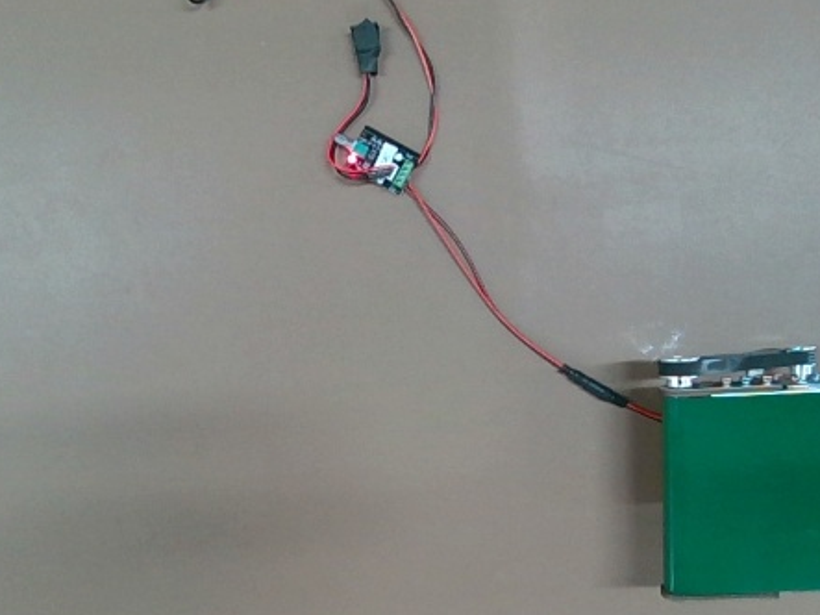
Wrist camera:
Input: Judging by the image, how wide do you think the small circuit board seen at (385, 158) is? Tell me briefly.
Output: About 3.5 cm, judging by the image.
Input: Quick one: depth of the small circuit board seen at (385, 158)? Tell me briefly.
Output: Looks like 55.1 cm.
Input: Check the length of the small circuit board seen at (385, 158). Tell me briefly.
Output: Around 5.0 cm, longest side.
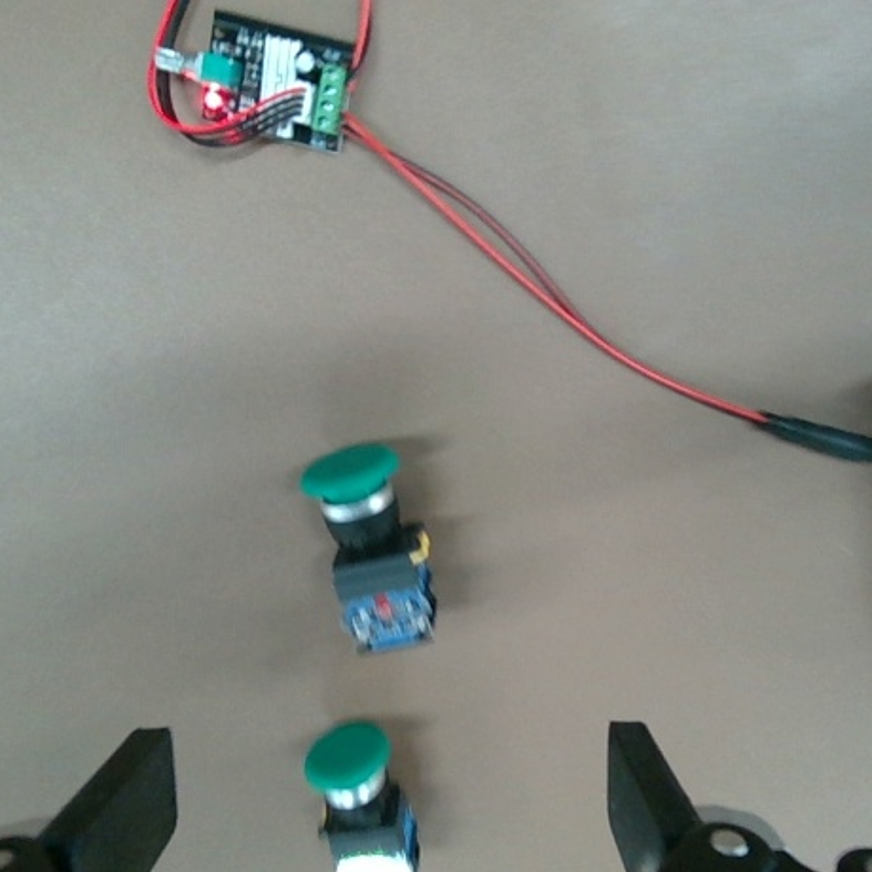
Input: Judging by the image, how wide do you think the green button seen at (353, 472) is? Tell me briefly.
Output: About 3.7 cm, judging by the image.
Input: Quick one: depth of the small circuit board? Tell me briefly.
Output: Looks like 24.3 cm.
